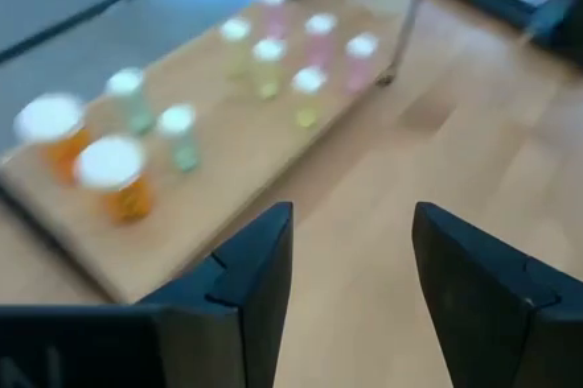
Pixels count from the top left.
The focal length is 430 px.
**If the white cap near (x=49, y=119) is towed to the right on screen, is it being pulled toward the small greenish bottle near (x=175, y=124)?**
yes

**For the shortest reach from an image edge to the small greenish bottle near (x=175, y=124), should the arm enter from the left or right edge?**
left

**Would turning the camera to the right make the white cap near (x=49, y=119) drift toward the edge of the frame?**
yes

